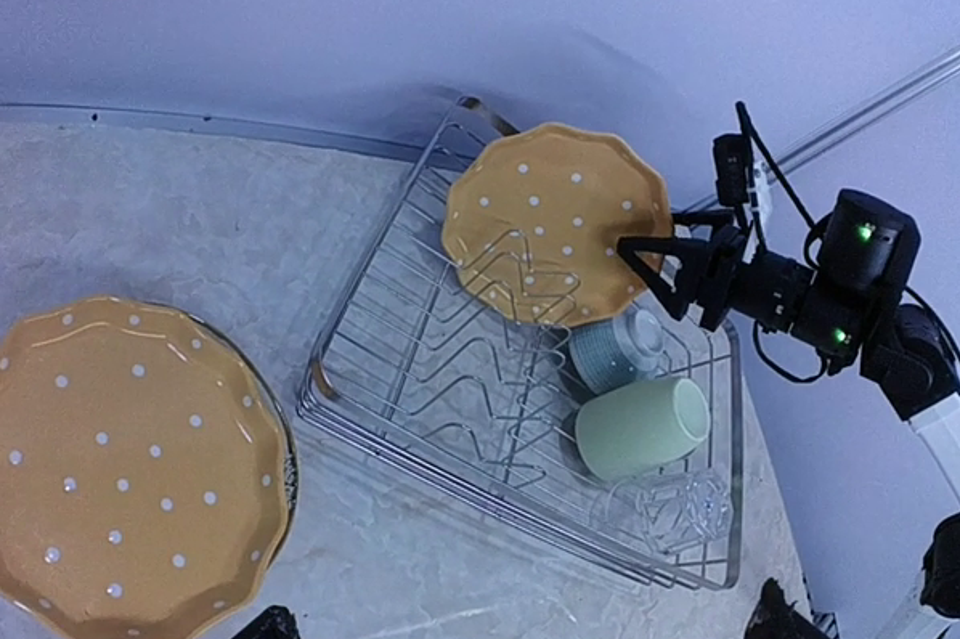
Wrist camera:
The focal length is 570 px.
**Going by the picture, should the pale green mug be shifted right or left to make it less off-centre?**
Left

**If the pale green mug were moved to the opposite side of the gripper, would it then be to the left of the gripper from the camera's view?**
Yes

